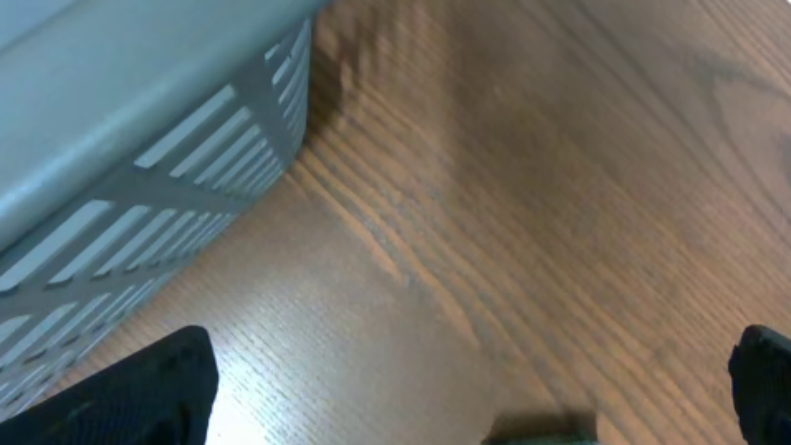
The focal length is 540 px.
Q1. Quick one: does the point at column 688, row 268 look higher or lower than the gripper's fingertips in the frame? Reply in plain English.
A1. The point at column 688, row 268 is higher in the frame.

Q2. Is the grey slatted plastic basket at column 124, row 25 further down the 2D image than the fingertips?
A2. No.

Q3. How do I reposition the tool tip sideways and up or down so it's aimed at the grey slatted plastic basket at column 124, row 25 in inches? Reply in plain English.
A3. The move is 2.0 inches to the left and 2.2 inches up.

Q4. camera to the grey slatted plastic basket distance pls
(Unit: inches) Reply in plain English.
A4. Depth: 3.2 inches.

